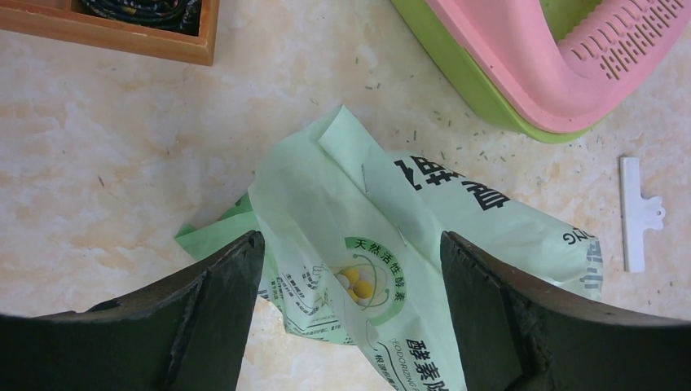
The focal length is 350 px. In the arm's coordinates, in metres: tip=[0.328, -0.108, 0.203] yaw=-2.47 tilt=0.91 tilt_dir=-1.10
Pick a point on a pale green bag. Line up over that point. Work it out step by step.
Pale green bag: at (351, 211)
Spot straight below the gripper: (339, 235)
Error right in the picture: about 0.006 m
Error up in the picture: about 0.012 m
Picture right, in the arm's axes = (cos(yaw), sin(yaw)) = (cos(-2.47), sin(-2.47)) = (-0.783, -0.622)
Picture up, in the arm's axes = (-sin(yaw), cos(yaw)) = (0.622, -0.783)
Move = error right * picture right + error up * picture up = 0.006 * (-0.783, -0.622) + 0.012 * (0.622, -0.783) = (0.003, -0.013) m
New position = tip + move = (0.328, -0.108) + (0.003, -0.013) = (0.331, -0.121) m
Distance to move = sqrt(0.003^2 + (-0.013)^2) = 0.013 m
Lined up to begin with (within 0.02 m)? 0.013 < 0.02, so yes
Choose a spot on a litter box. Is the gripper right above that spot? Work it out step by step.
Litter box: at (543, 61)
Spot straight below the gripper: (339, 235)
Error right in the picture: about 0.170 m
Error up in the picture: about 0.123 m
Picture right, in the arm's axes = (cos(yaw), sin(yaw)) = (cos(-2.47), sin(-2.47)) = (-0.783, -0.622)
Picture up, in the arm's axes = (-sin(yaw), cos(yaw)) = (0.622, -0.783)
Move = error right * picture right + error up * picture up = 0.170 * (-0.783, -0.622) + 0.123 * (0.622, -0.783) = (-0.057, -0.202) m
New position = tip + move = (0.328, -0.108) + (-0.057, -0.202) = (0.271, -0.310) m
Distance to move = sqrt((-0.057)^2 + (-0.202)^2) = 0.210 m
Lined up (within 0.02 m)? 0.210 >= 0.02, so no
